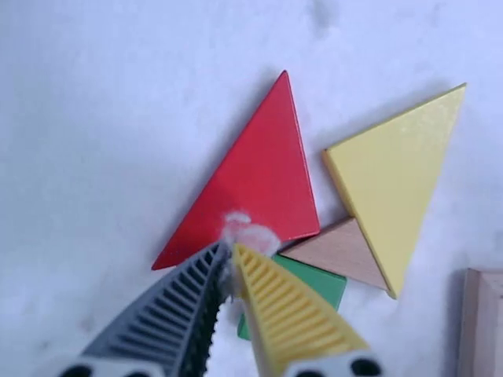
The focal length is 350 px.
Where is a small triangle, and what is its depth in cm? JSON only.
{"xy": [338, 251], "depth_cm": 14.2}
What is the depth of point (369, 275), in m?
0.14
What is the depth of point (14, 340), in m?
0.14
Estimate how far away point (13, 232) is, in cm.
14.0
